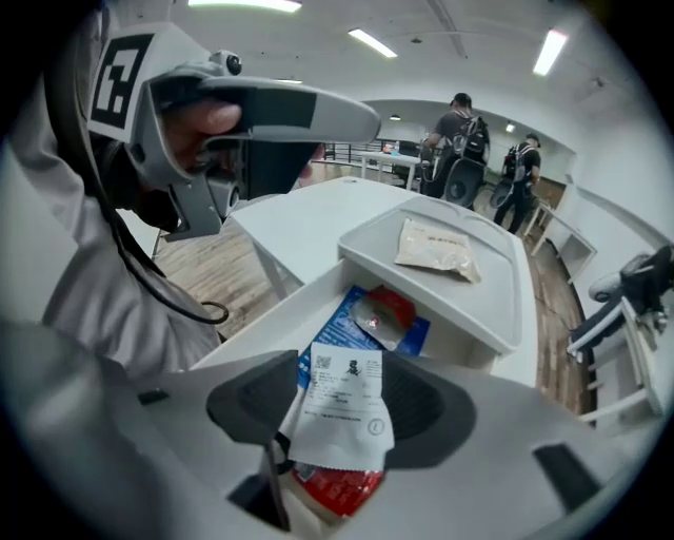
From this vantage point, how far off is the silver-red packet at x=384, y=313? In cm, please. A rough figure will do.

roughly 16 centimetres

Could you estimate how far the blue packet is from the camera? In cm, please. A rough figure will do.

roughly 16 centimetres

